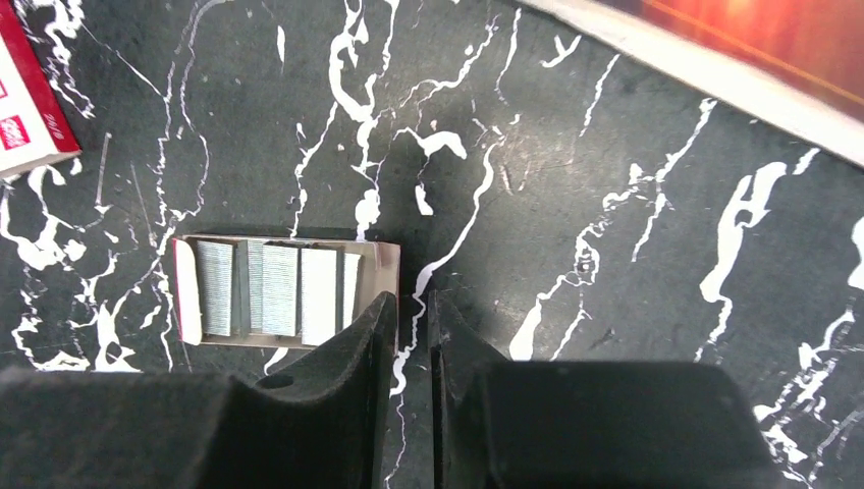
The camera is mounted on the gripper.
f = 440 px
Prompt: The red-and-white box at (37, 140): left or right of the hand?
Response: It's left for the red-and-white box at (37, 140).

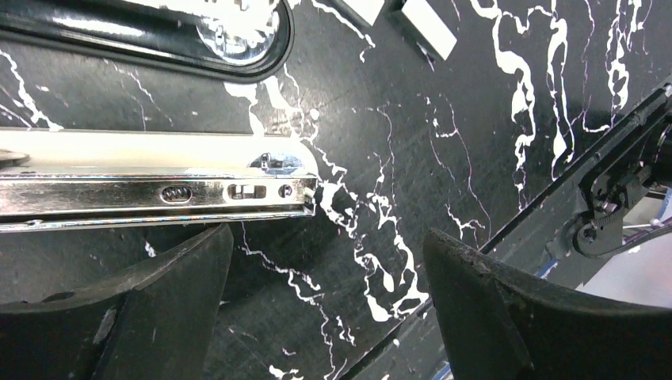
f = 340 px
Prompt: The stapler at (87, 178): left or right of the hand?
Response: It's left for the stapler at (87, 178).

